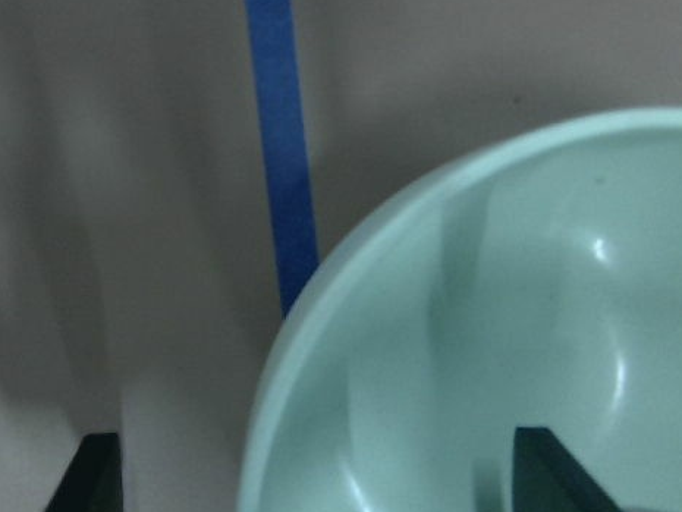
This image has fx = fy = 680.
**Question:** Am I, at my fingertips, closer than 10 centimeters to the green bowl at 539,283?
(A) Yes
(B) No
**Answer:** A

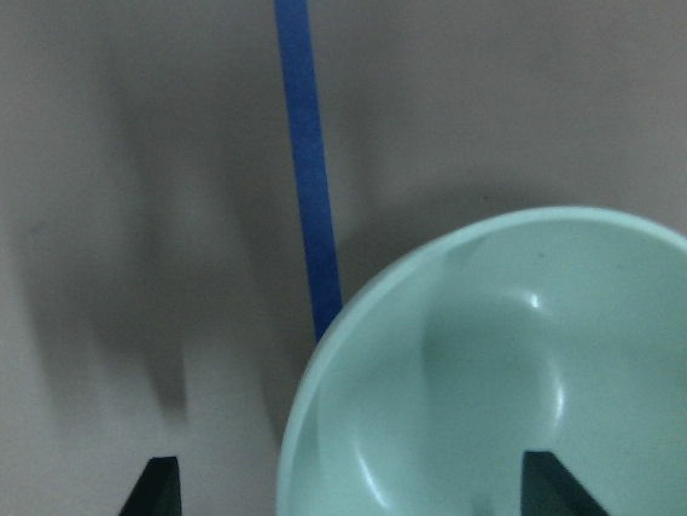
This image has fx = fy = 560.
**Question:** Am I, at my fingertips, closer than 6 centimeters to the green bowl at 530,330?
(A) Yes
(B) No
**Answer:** B

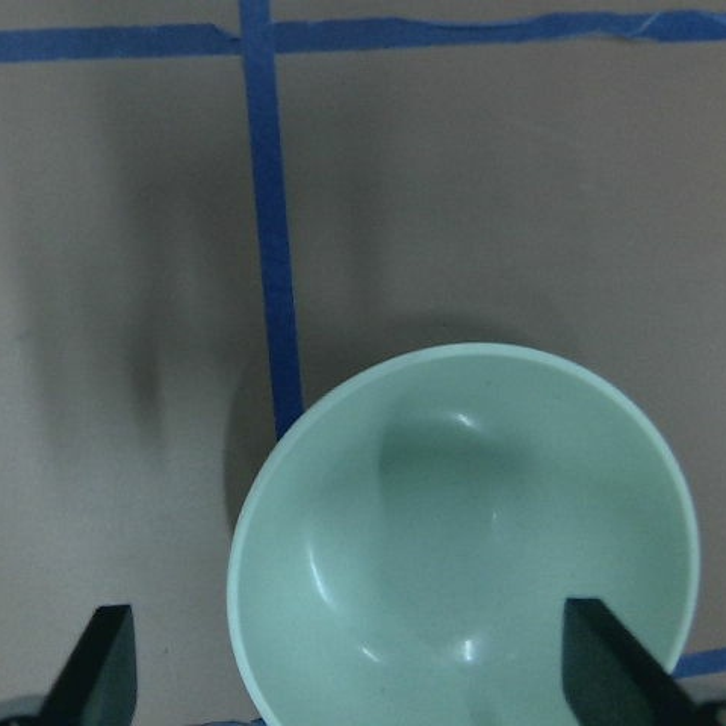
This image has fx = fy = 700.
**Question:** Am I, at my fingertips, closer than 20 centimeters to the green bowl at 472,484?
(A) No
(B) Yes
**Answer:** B

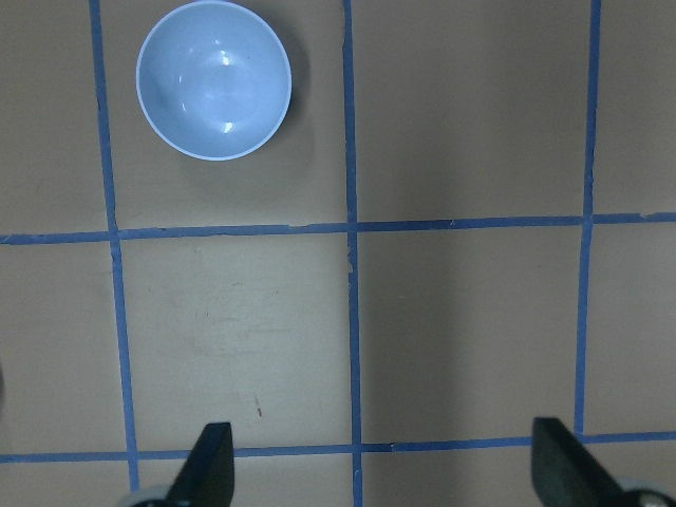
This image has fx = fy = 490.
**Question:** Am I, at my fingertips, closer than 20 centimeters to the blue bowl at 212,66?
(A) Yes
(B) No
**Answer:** B

